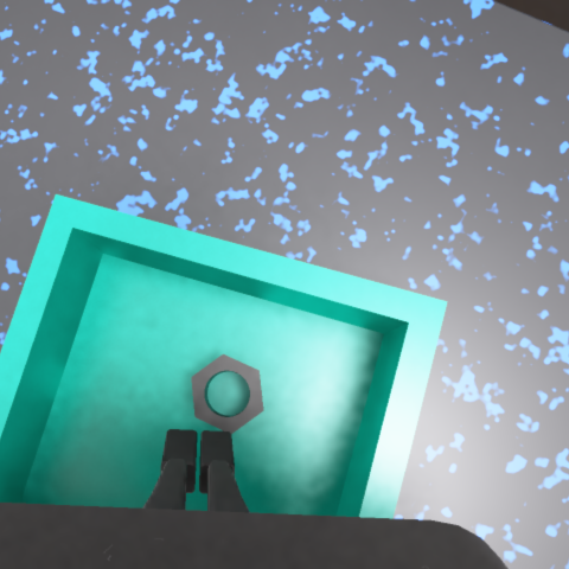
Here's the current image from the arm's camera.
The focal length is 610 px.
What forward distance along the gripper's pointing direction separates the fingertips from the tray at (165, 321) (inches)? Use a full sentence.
Measured along the approach axis, the fingertips are short of the tray at (165, 321) by 1.1 in.
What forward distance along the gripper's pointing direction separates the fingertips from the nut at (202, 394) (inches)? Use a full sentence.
Measured along the approach axis, the fingertips are short of the nut at (202, 394) by 0.4 in.
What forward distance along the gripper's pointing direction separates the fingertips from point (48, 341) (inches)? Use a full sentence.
Measured along the approach axis, the fingertips are short of point (48, 341) by 0.3 in.
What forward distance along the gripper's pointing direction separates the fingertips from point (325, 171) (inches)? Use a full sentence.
Measured along the approach axis, the fingertips are short of point (325, 171) by 1.6 in.
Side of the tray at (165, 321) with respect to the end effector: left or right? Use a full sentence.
To reach the tray at (165, 321), the hand has to go left.
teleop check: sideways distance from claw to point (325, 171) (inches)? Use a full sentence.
The left/right displacement of point (325, 171) relative to the tool tip is 1.5 in right.
